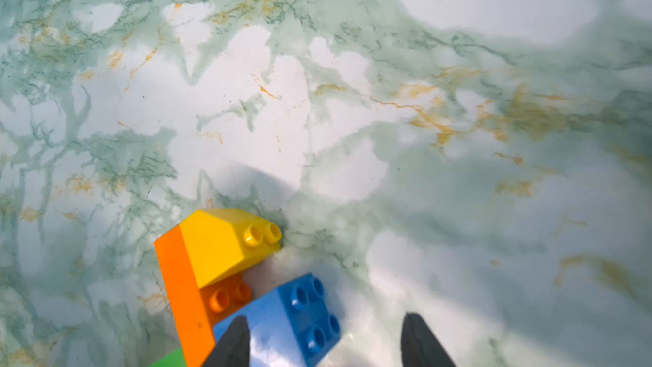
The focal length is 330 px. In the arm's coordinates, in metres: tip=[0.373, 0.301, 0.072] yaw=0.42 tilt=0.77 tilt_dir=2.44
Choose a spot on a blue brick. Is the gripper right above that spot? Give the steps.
Blue brick: at (293, 323)
Where the gripper would land: (366, 297)
Error right in the picture ≈ -0.021 m
Error up in the picture ≈ -0.005 m
Picture right, in the arm's axes = (cos(yaw), sin(yaw)) = (cos(0.42), sin(0.42)) = (0.913, 0.408)
Picture up, in the arm's axes = (-sin(yaw), cos(yaw)) = (-0.408, 0.913)
Move = error right × picture right + error up × picture up = -0.021 × (0.913, 0.408) + (-0.005) × (-0.408, 0.913) = (-0.017, -0.013) m
New position = tip + move = (0.373, 0.301) + (-0.017, -0.013) = (0.356, 0.288) m
Length of the move = √((-0.017)² + (-0.013)²) = 0.021 m
Lined up (within 0.02 m)? 0.021 ≥ 0.02, so no
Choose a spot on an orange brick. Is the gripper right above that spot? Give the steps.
Orange brick: at (201, 307)
Where the gripper would land: (366, 297)
Error right in the picture ≈ -0.066 m
Error up in the picture ≈ -0.005 m
Picture right, in the arm's axes = (cos(yaw), sin(yaw)) = (cos(0.42), sin(0.42)) = (0.913, 0.408)
Picture up, in the arm's axes = (-sin(yaw), cos(yaw)) = (-0.408, 0.913)
Move = error right × picture right + error up × picture up = -0.066 × (0.913, 0.408) + (-0.005) × (-0.408, 0.913) = (-0.058, -0.031) m
New position = tip + move = (0.373, 0.301) + (-0.058, -0.031) = (0.315, 0.270) m
Length of the move = √((-0.058)² + (-0.031)²) = 0.066 m
Lined up (within 0.02 m)? 0.066 ≥ 0.02, so no
